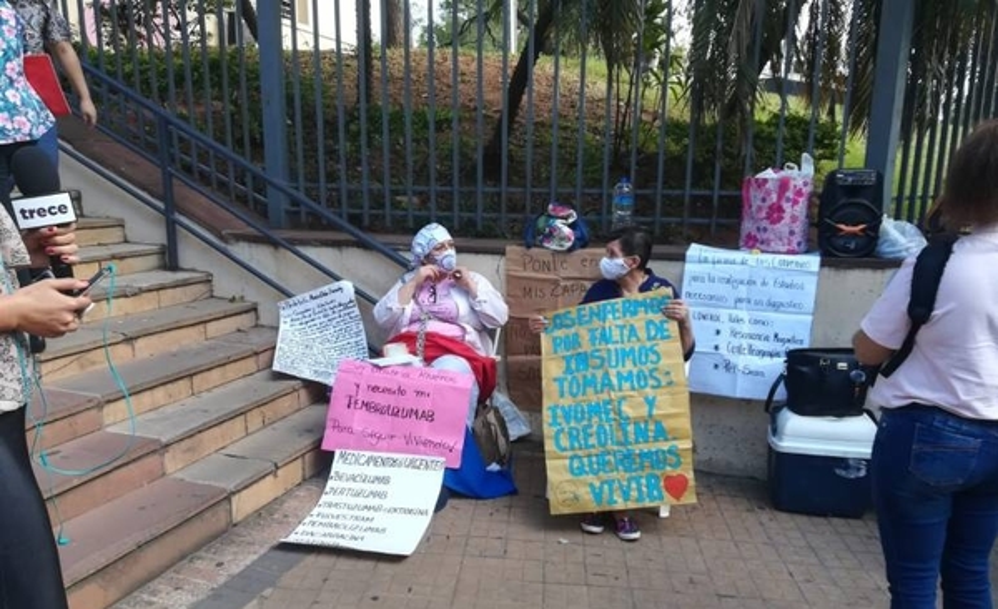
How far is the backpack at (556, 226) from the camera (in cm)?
415.2
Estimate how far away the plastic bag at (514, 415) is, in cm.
439.8
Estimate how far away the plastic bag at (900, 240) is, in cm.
390.0
